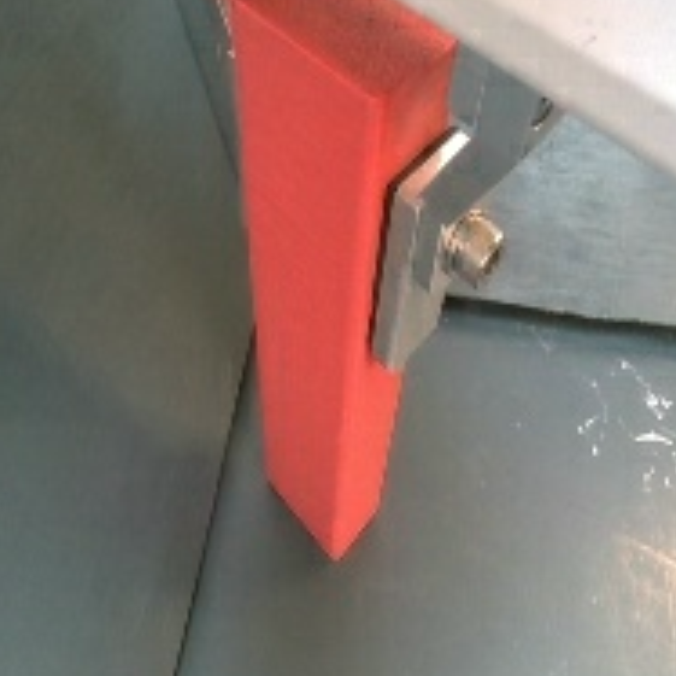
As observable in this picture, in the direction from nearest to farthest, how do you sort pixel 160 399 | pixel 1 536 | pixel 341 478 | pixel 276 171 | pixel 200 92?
pixel 276 171
pixel 1 536
pixel 341 478
pixel 160 399
pixel 200 92

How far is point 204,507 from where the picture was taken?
0.694 ft

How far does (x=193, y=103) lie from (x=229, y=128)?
19mm

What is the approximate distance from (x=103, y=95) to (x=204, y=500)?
12.8cm

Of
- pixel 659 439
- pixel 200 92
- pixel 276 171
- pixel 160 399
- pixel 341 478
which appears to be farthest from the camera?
pixel 200 92

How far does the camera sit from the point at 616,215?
0.857 feet

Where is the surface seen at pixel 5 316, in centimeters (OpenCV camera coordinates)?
(-10.4, -0.5, 17.0)

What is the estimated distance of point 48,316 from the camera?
181 millimetres

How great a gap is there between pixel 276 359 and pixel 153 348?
0.202ft

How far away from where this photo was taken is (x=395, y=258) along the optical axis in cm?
12.5

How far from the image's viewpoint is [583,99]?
70mm

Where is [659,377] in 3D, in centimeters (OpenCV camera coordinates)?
(14.2, 1.4, 26.0)

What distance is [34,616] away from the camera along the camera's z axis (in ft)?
0.504

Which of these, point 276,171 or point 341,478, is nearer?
point 276,171

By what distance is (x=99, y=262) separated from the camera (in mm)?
202

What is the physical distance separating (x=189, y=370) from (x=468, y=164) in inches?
5.68

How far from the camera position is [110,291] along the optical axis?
203 mm

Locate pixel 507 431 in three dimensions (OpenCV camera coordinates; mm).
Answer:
(72, 30, 245)

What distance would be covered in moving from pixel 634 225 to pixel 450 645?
0.530 feet

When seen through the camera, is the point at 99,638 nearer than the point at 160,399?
Yes

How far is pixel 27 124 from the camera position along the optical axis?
0.635 feet

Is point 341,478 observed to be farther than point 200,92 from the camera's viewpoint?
No

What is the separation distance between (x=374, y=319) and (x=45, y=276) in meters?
0.115
